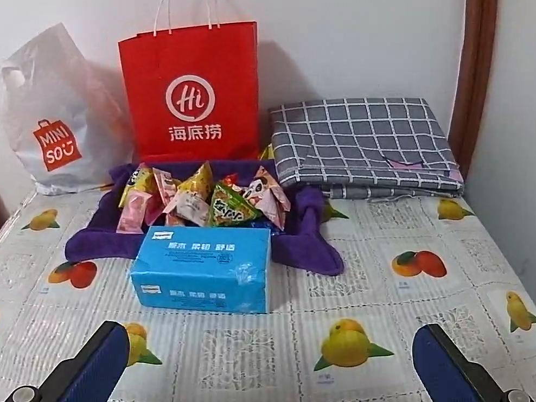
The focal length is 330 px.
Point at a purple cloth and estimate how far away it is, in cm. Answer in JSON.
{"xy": [302, 247], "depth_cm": 41.3}
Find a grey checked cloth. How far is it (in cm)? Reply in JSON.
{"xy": [353, 147], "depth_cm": 56.9}
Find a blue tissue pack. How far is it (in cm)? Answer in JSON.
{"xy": [215, 269], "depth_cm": 34.1}
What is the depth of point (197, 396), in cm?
28.3
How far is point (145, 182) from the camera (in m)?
0.48
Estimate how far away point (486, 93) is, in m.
0.58
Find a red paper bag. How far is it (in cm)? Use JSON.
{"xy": [190, 81], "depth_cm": 49.0}
